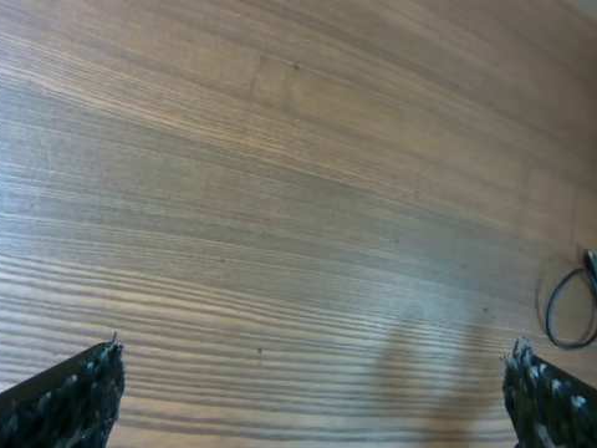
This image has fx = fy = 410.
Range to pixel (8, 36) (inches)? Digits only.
12

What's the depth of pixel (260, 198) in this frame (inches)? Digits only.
14

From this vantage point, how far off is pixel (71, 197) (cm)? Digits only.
31

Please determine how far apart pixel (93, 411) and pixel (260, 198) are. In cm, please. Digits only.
29

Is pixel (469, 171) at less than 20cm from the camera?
No

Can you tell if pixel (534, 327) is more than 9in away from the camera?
Yes

